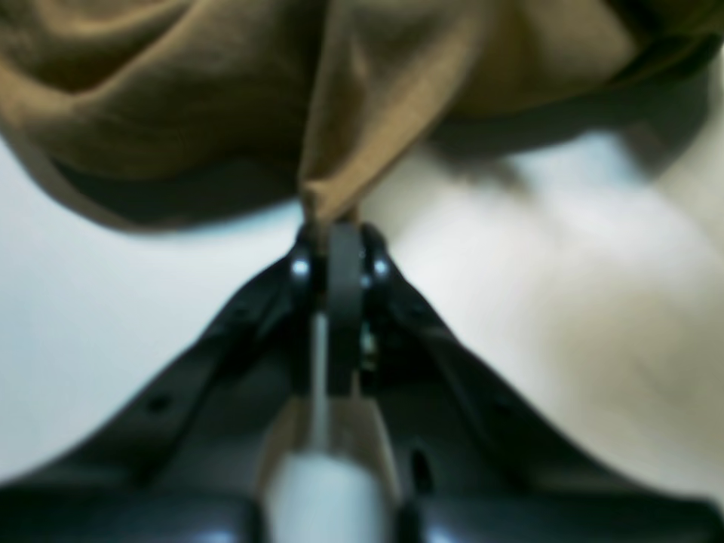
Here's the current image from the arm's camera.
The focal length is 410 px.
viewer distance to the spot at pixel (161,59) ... 4 in
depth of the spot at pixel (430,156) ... 6 in
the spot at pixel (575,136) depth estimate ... 7 in
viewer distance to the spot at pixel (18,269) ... 5 in
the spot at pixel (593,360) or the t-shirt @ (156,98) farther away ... the spot at pixel (593,360)
